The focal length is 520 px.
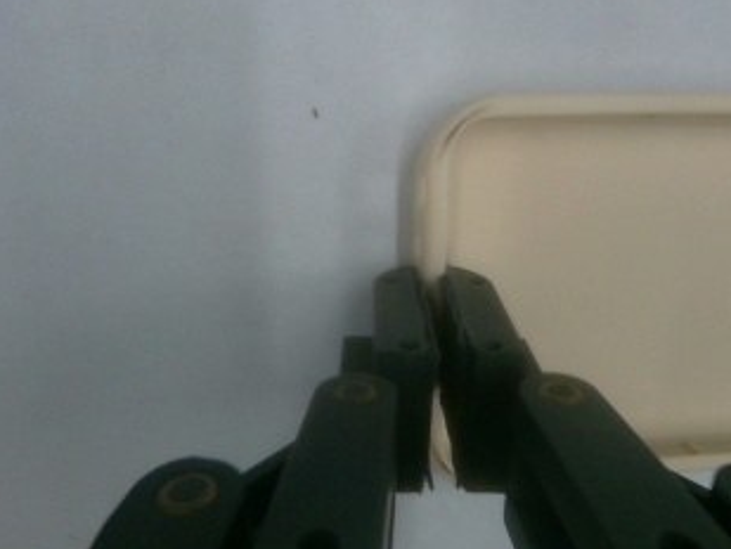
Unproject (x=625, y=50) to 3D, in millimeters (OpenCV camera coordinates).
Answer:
(55, -47, 106)

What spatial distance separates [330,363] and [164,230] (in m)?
0.044

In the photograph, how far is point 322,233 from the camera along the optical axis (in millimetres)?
107

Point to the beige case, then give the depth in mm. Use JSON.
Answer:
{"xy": [663, 259], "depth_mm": 117}

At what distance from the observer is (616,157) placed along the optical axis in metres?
0.110

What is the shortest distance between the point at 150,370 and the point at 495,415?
73 millimetres

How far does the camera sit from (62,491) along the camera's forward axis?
0.112 metres

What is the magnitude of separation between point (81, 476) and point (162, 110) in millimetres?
79

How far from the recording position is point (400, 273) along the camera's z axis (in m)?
0.106

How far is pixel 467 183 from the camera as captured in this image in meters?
0.107

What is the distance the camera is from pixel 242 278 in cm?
10.7

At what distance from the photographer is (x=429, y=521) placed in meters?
0.123

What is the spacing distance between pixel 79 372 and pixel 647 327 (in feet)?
0.415

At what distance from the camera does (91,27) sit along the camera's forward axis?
9.4cm

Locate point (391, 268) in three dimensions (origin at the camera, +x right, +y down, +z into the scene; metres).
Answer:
(0.006, -0.001, 0.110)
